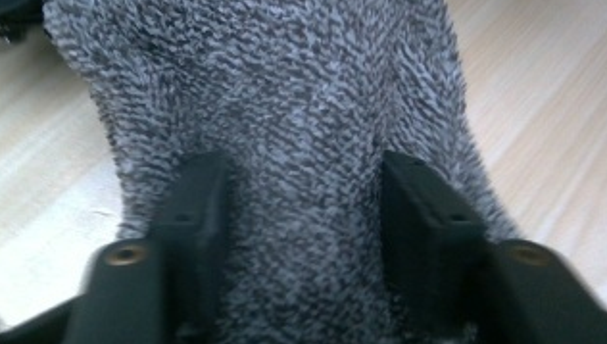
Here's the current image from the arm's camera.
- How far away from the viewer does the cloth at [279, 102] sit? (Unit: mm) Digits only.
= 91
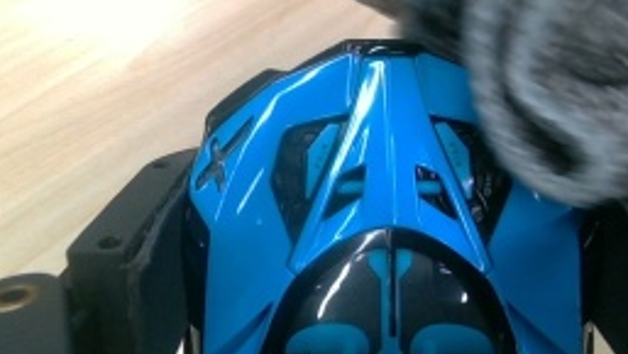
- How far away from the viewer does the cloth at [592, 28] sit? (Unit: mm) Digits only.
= 84
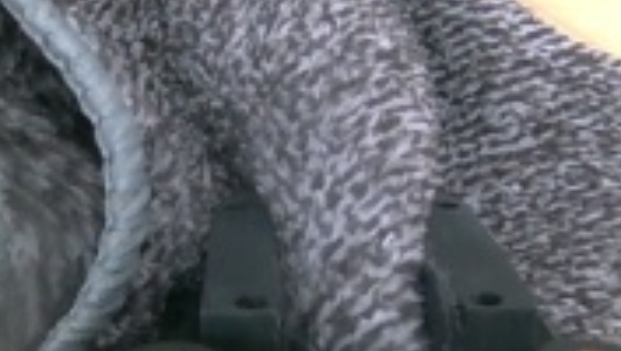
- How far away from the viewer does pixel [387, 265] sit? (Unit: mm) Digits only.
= 81
